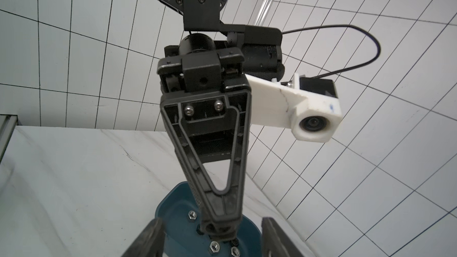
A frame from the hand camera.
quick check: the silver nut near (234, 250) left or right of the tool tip right
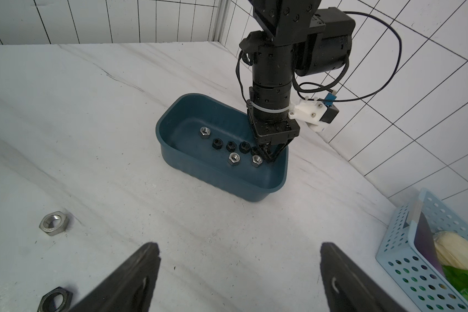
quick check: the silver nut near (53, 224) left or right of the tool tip left
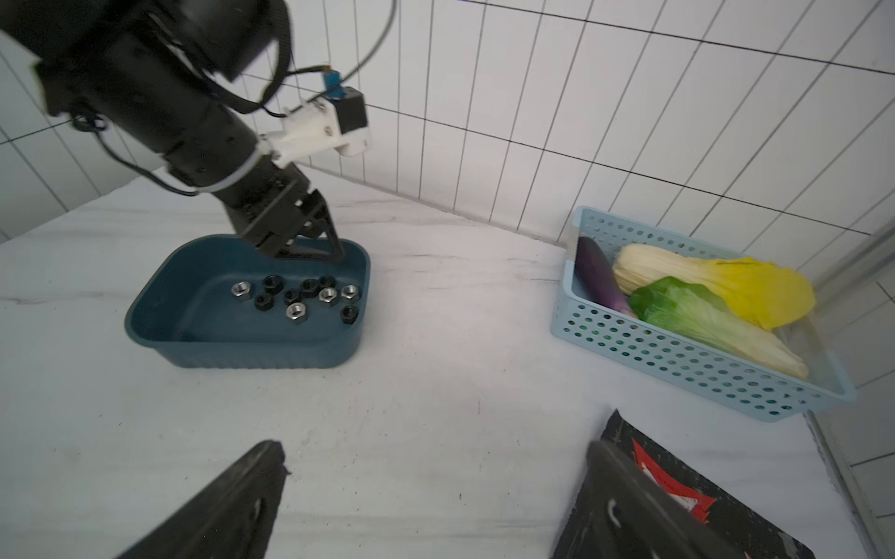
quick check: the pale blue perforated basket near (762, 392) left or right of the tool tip right
